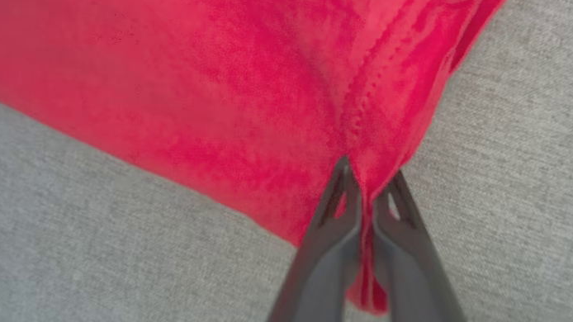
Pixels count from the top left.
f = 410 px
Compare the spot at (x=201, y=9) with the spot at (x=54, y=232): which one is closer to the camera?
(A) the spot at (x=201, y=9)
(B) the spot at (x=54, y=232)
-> (A)
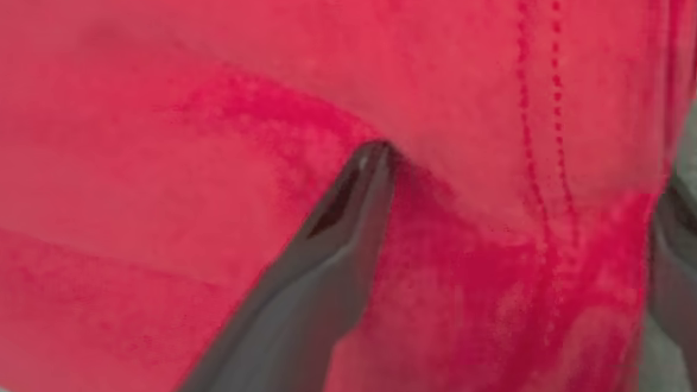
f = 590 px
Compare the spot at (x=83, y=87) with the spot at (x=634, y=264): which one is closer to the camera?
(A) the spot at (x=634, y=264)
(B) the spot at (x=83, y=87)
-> (A)
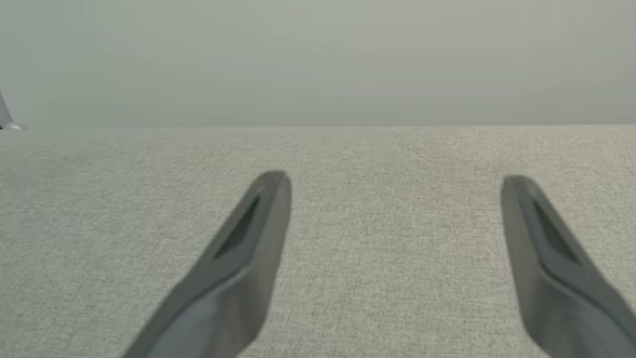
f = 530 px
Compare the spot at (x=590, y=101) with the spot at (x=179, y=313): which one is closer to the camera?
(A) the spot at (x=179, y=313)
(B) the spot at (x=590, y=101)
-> (A)
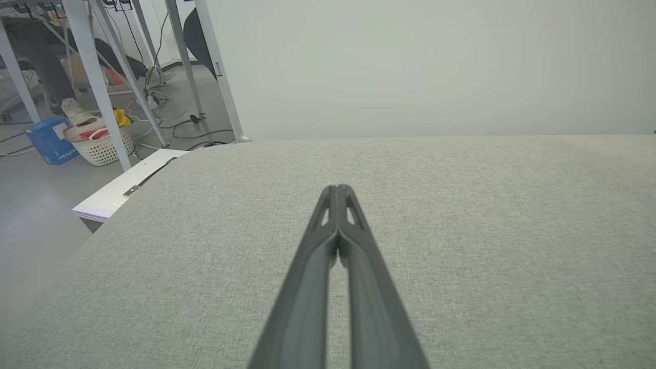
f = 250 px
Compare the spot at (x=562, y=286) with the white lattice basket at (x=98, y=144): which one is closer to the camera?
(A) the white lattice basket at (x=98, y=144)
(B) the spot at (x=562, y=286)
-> (B)
